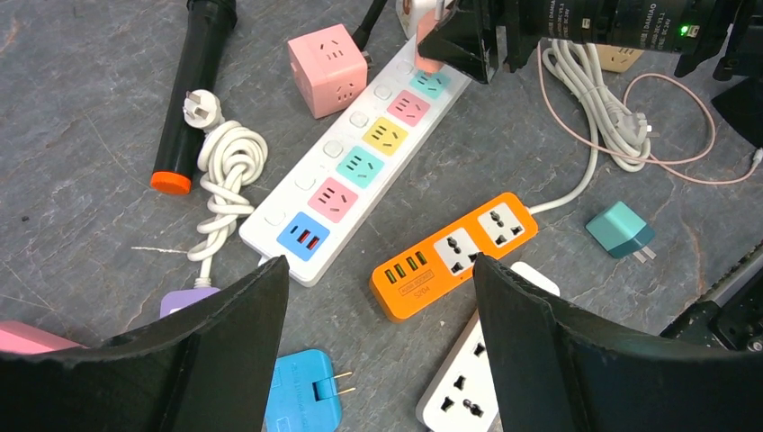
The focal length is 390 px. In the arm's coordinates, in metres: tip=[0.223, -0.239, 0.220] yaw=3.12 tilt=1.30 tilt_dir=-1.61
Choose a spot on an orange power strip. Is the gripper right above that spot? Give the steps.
Orange power strip: at (430, 269)
Spot straight below the gripper: (365, 334)
Gap right in the image ≈ 0.053 m
Gap up in the image ≈ 0.050 m
Image right, in the arm's axes = (cos(yaw), sin(yaw)) = (cos(3.12), sin(3.12)) = (-1.000, 0.022)
Image up, in the arm's axes = (-sin(yaw), cos(yaw)) = (-0.022, -1.000)
Move = gap right · image right + gap up · image up = 0.053 · (-1.000, 0.022) + 0.050 · (-0.022, -1.000) = (-0.054, -0.049) m
New position = tip + move = (0.223, -0.239) + (-0.054, -0.049) = (0.169, -0.288) m
Distance to move = √((-0.054)² + (-0.049)²) = 0.073 m
Lined up (within 0.02 m)? 0.073 ≥ 0.02, so no
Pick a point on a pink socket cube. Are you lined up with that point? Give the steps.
Pink socket cube: at (329, 67)
Spot straight below the gripper: (365, 334)
Gap right in the image ≈ -0.041 m
Gap up in the image ≈ 0.232 m
Image right, in the arm's axes = (cos(yaw), sin(yaw)) = (cos(3.12), sin(3.12)) = (-1.000, 0.022)
Image up, in the arm's axes = (-sin(yaw), cos(yaw)) = (-0.022, -1.000)
Move = gap right · image right + gap up · image up = -0.041 · (-1.000, 0.022) + 0.232 · (-0.022, -1.000) = (0.036, -0.233) m
New position = tip + move = (0.223, -0.239) + (0.036, -0.233) = (0.259, -0.472) m
Distance to move = √(0.036² + (-0.233)²) = 0.236 m
Lined up (within 0.02 m)? 0.236 ≥ 0.02, so no
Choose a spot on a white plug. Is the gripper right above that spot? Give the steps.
White plug: at (202, 112)
Spot straight below the gripper: (365, 334)
Gap right in the image ≈ -0.152 m
Gap up in the image ≈ 0.182 m
Image right, in the arm's axes = (cos(yaw), sin(yaw)) = (cos(3.12), sin(3.12)) = (-1.000, 0.022)
Image up, in the arm's axes = (-sin(yaw), cos(yaw)) = (-0.022, -1.000)
Move = gap right · image right + gap up · image up = -0.152 · (-1.000, 0.022) + 0.182 · (-0.022, -1.000) = (0.148, -0.185) m
New position = tip + move = (0.223, -0.239) + (0.148, -0.185) = (0.371, -0.424) m
Distance to move = √(0.148² + (-0.185)²) = 0.237 m
Lined up (within 0.02 m)? 0.237 ≥ 0.02, so no
